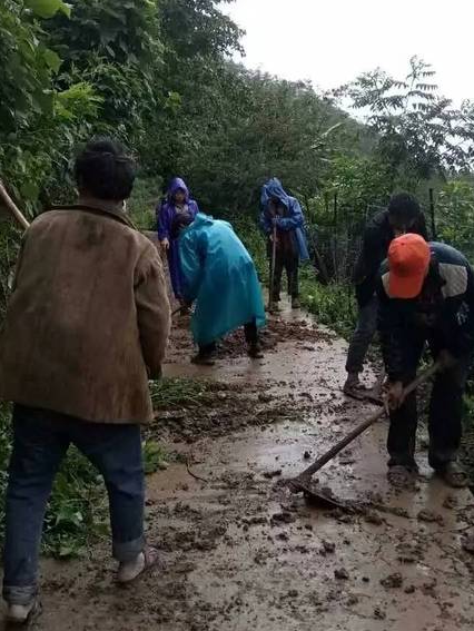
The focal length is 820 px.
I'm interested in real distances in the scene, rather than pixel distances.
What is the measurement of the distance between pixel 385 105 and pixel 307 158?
11.5ft

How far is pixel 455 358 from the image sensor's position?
4.66 meters

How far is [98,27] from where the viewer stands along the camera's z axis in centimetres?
612

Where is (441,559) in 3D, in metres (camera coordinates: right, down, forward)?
(0.92, 1.09, 3.80)

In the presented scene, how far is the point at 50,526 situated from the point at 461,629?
1.79 metres

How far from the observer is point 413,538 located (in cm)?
401

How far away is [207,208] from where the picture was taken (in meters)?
17.0

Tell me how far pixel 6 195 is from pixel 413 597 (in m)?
2.51

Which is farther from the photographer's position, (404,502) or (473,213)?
(473,213)

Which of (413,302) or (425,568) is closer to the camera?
(425,568)

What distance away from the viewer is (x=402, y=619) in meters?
3.25

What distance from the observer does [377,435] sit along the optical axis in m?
5.54

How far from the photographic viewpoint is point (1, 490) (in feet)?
12.0

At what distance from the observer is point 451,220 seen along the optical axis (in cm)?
743

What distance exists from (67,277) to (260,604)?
1.51 meters

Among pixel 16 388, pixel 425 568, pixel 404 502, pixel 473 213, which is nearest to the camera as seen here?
pixel 16 388

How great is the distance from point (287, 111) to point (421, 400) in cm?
1173

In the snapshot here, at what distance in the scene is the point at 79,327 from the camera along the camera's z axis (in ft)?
9.55

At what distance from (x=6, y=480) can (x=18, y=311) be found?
3.64 feet

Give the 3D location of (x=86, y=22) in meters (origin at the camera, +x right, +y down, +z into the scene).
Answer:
(-1.13, -2.20, 6.05)

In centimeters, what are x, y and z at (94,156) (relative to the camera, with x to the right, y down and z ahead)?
(-54, -60, 304)

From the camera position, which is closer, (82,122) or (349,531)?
(349,531)

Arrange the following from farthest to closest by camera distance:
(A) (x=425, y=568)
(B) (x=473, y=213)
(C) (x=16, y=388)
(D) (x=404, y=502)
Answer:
1. (B) (x=473, y=213)
2. (D) (x=404, y=502)
3. (A) (x=425, y=568)
4. (C) (x=16, y=388)
